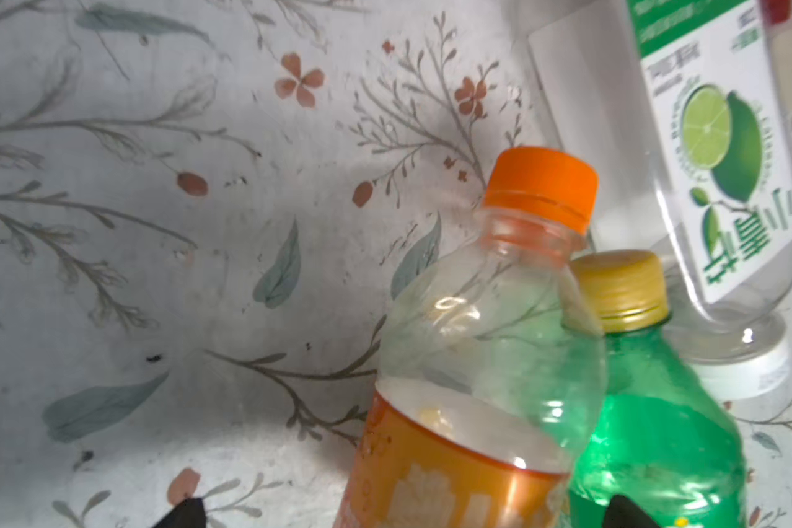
Suppose a check flags an error unless the green bottle near (x=662, y=446) sits right of the gripper from the camera's view. Would the check pass?
yes
Shifting the lime-labelled bottle near (x=721, y=169) which way, left or right in the camera view, would widen the horizontal gap between it and the orange-labelled bottle near (x=464, y=458)?
right
Starting your eye at the orange-labelled bottle near (x=464, y=458) in the image and moving it to the green bottle near (x=662, y=446), does your gaze move right or left?
right
